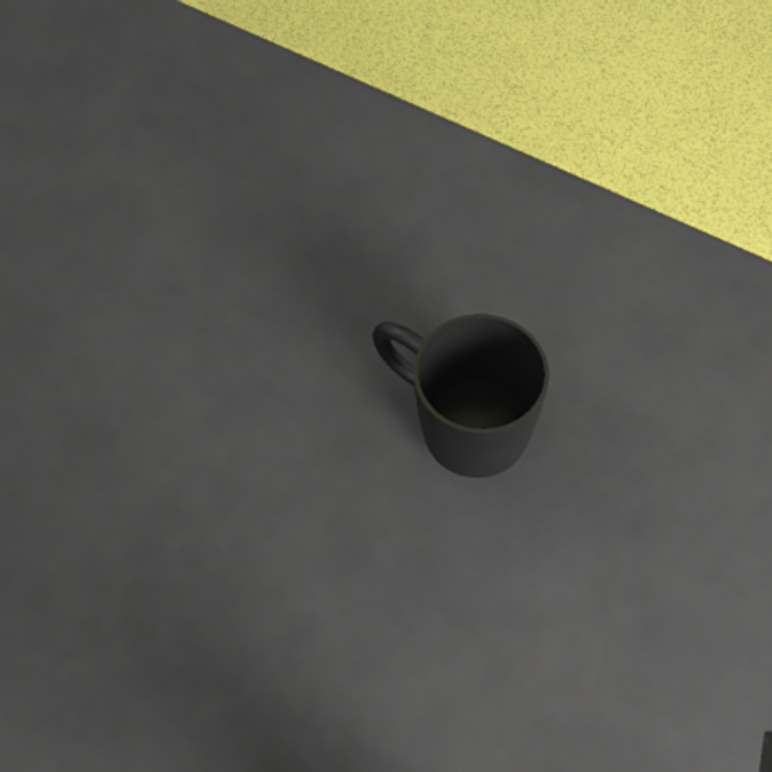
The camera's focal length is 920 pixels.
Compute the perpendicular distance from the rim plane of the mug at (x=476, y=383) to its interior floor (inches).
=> 2.6
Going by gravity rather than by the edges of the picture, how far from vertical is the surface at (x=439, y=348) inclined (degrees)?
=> 2
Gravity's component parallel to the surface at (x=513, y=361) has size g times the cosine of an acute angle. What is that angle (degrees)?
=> 3
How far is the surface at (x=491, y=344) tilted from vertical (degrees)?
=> 2
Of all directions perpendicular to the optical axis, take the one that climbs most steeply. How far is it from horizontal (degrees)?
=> 28
